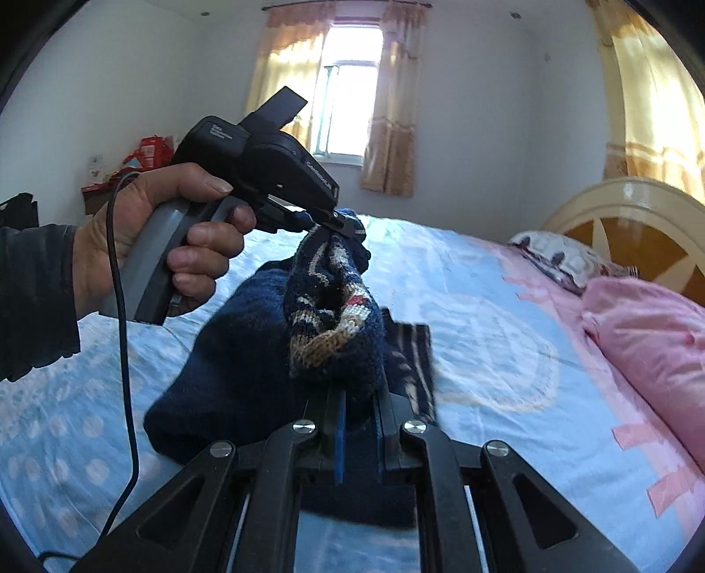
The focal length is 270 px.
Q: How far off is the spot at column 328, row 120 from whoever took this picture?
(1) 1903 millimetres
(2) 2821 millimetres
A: 1
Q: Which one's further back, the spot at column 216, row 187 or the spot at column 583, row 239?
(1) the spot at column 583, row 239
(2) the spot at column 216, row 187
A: 1
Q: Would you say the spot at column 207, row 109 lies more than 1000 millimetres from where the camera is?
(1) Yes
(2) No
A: 1
